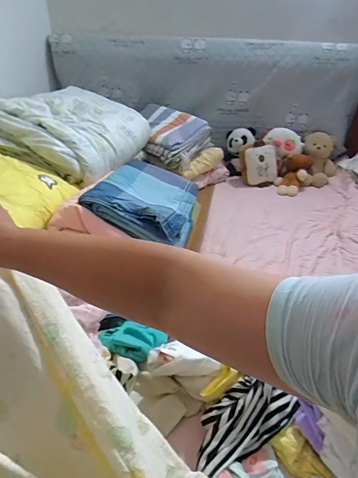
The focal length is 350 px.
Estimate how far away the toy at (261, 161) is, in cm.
155.8
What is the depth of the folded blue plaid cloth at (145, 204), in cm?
102.0
